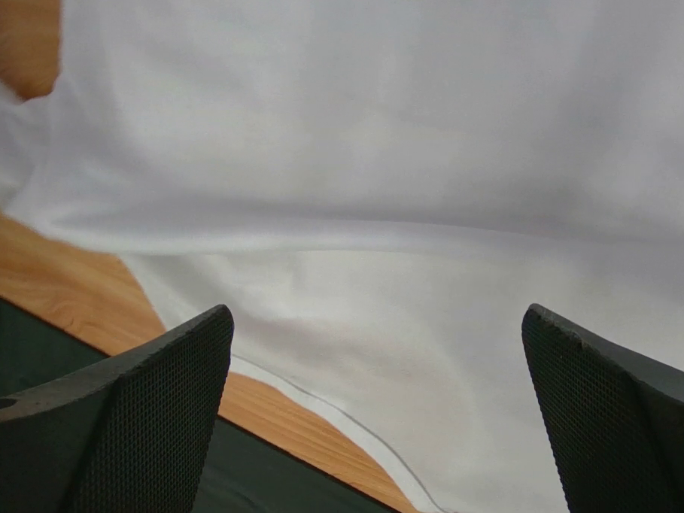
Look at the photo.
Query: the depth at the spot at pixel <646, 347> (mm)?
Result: The spot at pixel <646, 347> appears at a camera distance of 219 mm.
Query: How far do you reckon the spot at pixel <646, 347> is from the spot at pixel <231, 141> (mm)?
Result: Measured point to point, the spot at pixel <646, 347> and the spot at pixel <231, 141> are 237 mm apart.
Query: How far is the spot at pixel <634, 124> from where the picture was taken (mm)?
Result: The distance from the camera to the spot at pixel <634, 124> is 193 mm.
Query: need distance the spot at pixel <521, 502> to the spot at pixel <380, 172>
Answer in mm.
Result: Measured in 3D, the distance from the spot at pixel <521, 502> to the spot at pixel <380, 172> is 204 mm.
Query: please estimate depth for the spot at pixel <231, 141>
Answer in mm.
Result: The camera is separated from the spot at pixel <231, 141> by 271 mm.
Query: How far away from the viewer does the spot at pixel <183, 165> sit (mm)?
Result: The z-distance from the camera to the spot at pixel <183, 165> is 288 mm.
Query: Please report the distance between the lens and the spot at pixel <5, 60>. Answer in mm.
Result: The camera sees the spot at pixel <5, 60> at a depth of 315 mm.
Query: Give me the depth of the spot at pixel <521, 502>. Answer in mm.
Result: Relative to the camera, the spot at pixel <521, 502> sits at a depth of 271 mm.
